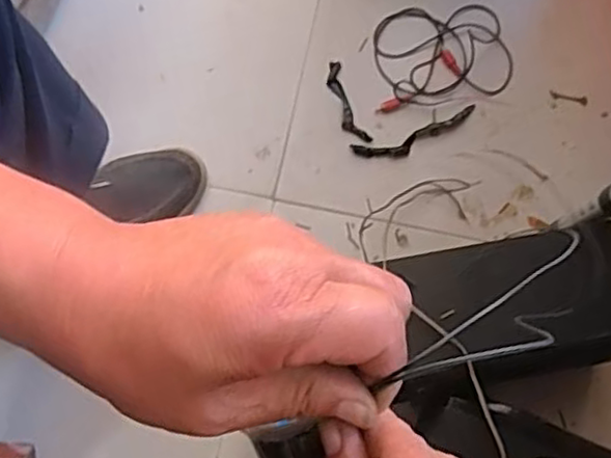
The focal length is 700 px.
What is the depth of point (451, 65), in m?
0.840
